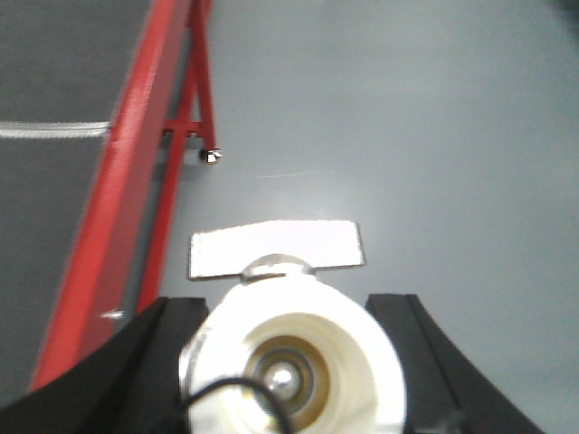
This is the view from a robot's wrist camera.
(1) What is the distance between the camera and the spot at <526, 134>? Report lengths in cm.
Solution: 173.6 centimeters
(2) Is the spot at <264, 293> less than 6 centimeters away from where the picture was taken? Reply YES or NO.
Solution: NO
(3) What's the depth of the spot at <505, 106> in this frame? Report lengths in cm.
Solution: 180.4 centimeters
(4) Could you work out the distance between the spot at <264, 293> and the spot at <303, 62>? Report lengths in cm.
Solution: 187.1 centimeters
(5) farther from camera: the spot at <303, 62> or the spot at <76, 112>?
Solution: the spot at <303, 62>
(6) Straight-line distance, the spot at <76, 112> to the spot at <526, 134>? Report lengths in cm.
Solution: 167.4 centimeters
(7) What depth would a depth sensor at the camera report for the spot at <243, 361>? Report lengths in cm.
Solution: 10.2 centimeters
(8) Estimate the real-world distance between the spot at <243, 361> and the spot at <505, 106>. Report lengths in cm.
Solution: 197.4 centimeters
